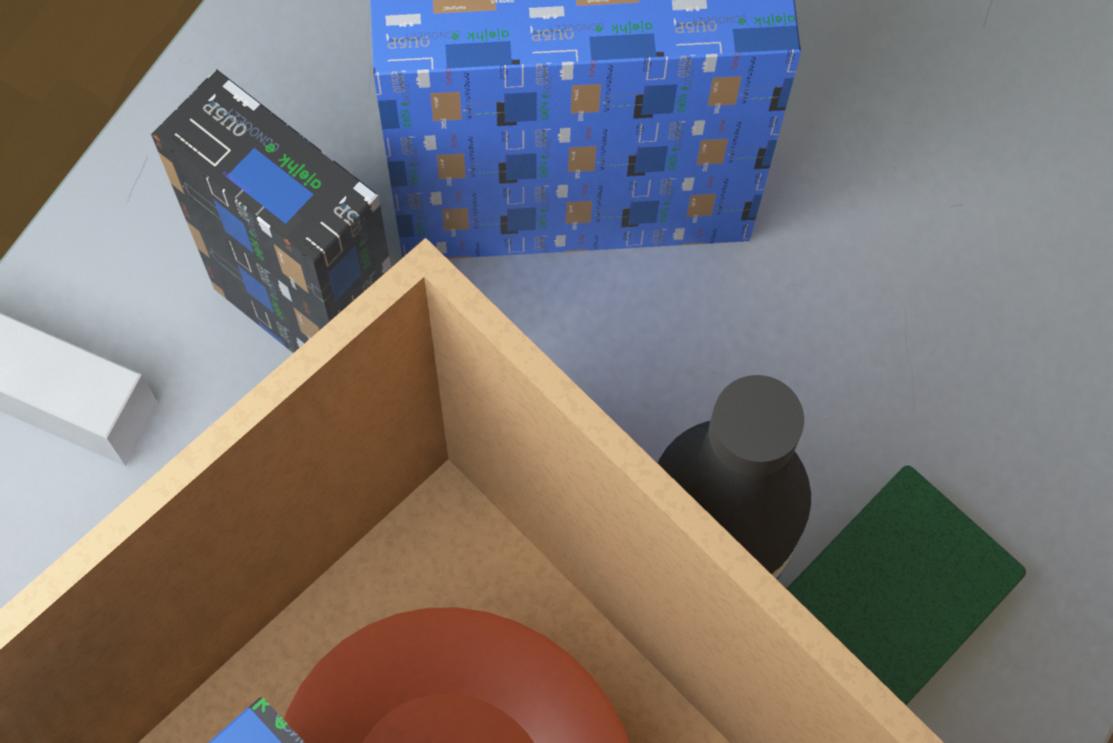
estimated depth of the sponge at 907,582: 83.6 centimetres
the box at 579,120 camera depth: 78.5 centimetres
lens-to-surface at 462,486 distance: 87.2 centimetres
the surface at 1083,532 or the surface at 73,614 in front: the surface at 73,614
nearer item, the surface at 457,404 vs the surface at 533,366: the surface at 533,366
